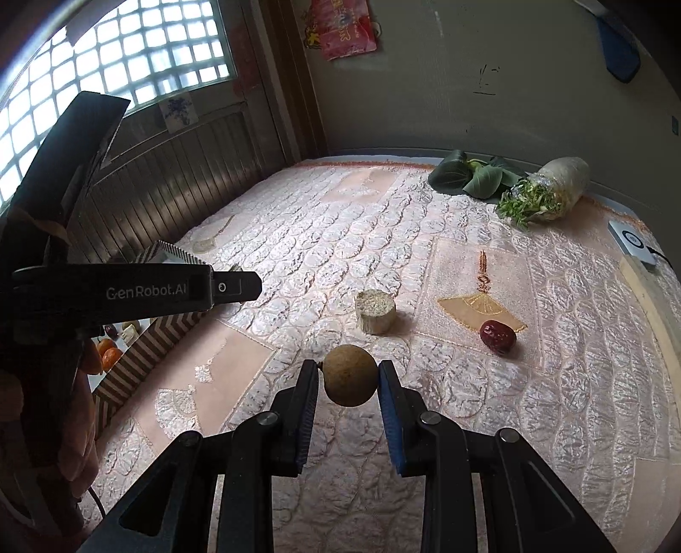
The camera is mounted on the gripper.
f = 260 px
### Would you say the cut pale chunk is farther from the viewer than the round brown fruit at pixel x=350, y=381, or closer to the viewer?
farther

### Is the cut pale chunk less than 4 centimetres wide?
yep

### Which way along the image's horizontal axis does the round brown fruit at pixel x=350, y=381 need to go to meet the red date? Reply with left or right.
right

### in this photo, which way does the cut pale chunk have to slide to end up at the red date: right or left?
right

